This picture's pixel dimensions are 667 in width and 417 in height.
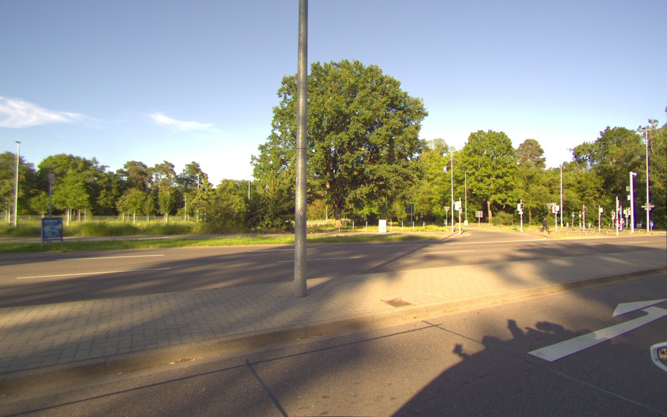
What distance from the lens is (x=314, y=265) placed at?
914 centimetres

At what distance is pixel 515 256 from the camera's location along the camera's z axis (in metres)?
11.5

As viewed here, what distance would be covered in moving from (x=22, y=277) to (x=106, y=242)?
8.15 meters

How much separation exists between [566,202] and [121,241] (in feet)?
278

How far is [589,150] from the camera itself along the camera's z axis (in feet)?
255

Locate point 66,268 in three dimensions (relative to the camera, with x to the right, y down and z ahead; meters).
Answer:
(-6.52, 1.33, 8.27)

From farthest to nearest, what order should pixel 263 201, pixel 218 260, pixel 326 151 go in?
pixel 326 151
pixel 263 201
pixel 218 260

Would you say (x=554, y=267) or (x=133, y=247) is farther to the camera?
(x=133, y=247)

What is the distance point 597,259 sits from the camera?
33.9 ft

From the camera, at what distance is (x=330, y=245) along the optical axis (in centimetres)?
1523

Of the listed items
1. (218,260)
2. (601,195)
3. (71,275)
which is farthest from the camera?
(601,195)

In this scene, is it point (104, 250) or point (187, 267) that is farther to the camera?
point (104, 250)

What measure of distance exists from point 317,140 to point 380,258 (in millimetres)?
35955

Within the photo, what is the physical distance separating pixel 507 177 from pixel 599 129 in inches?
1023

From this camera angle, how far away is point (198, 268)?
8385mm

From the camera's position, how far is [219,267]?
8603 mm

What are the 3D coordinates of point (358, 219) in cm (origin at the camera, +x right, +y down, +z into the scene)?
(355, 122, 5354)

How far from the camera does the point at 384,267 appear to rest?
903cm

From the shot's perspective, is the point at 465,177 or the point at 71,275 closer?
the point at 71,275

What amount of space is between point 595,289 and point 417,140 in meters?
36.8

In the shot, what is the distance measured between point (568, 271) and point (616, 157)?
88.8 meters

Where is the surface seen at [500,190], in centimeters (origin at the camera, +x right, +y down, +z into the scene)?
(3550, -419, 7400)

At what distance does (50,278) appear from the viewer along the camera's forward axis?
709cm
